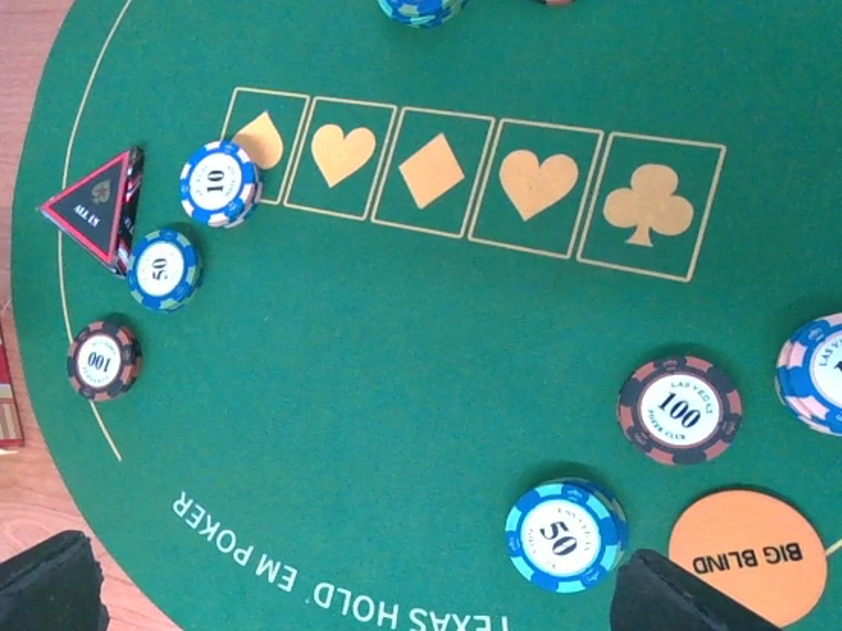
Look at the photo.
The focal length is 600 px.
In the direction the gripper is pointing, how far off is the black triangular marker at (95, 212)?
That'd be 0.238 metres.
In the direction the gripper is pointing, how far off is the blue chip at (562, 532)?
That'd be 0.103 metres.
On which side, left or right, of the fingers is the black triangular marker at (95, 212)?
The black triangular marker at (95, 212)? left.
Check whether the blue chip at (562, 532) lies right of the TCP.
Yes
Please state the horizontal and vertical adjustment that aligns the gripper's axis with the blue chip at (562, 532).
Move the gripper 0.074 metres to the right and 0.081 metres down.
